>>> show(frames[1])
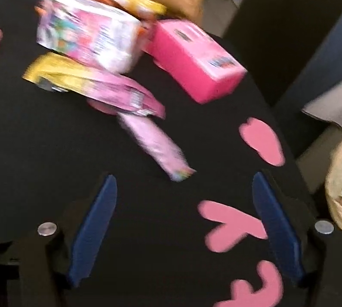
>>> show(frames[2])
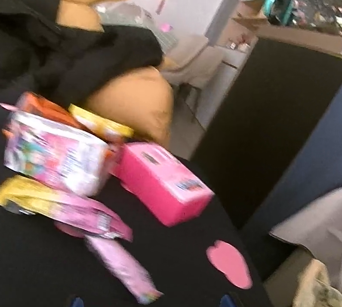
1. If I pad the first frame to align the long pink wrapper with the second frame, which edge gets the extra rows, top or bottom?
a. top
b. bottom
a.
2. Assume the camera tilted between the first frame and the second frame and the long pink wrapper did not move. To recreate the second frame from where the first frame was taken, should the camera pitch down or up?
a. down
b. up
b.
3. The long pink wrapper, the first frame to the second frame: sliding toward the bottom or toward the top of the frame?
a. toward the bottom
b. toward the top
a.
